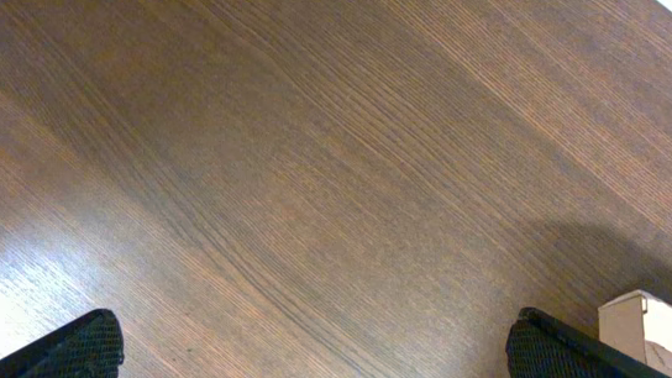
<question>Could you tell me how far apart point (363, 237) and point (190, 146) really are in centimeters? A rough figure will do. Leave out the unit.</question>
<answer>18</answer>
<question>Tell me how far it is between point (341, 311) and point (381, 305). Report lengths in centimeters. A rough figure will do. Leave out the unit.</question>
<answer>4</answer>
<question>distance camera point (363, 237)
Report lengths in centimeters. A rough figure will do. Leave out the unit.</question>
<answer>36</answer>
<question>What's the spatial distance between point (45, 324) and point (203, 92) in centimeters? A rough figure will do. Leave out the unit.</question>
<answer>26</answer>
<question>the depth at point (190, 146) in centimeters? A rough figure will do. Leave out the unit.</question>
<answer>36</answer>
